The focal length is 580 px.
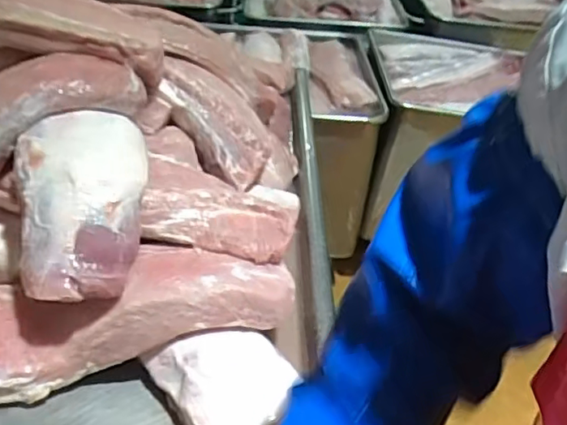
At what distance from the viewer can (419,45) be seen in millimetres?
1945

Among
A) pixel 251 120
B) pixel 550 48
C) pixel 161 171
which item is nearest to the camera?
pixel 550 48

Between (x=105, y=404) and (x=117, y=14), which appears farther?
(x=117, y=14)

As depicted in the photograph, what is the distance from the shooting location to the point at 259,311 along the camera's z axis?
634 millimetres

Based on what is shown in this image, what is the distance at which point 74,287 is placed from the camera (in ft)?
1.860

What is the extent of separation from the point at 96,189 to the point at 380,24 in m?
1.749

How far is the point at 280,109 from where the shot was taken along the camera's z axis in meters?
1.041

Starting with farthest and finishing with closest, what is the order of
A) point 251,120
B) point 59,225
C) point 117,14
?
point 251,120, point 117,14, point 59,225

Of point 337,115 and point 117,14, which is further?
point 337,115

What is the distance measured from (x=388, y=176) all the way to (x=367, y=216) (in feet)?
0.538

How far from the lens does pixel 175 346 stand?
24.31 inches

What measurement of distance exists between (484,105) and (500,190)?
0.235 ft

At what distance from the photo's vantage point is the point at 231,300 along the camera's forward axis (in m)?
0.624

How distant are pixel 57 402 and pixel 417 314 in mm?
451

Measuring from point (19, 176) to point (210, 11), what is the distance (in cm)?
185.4

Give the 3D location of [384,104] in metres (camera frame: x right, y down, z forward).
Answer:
(0.273, -0.294, 1.560)

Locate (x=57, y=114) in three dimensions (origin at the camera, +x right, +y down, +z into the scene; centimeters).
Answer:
(-24.8, -10.7, 63.8)

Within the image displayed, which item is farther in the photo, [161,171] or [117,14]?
[117,14]

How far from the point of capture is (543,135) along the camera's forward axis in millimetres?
270

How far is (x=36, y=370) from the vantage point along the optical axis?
60.2 cm

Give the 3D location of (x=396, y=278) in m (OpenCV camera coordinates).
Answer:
(0.065, 0.038, 0.331)

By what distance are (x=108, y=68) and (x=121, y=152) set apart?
0.115 meters

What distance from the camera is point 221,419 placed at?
567mm
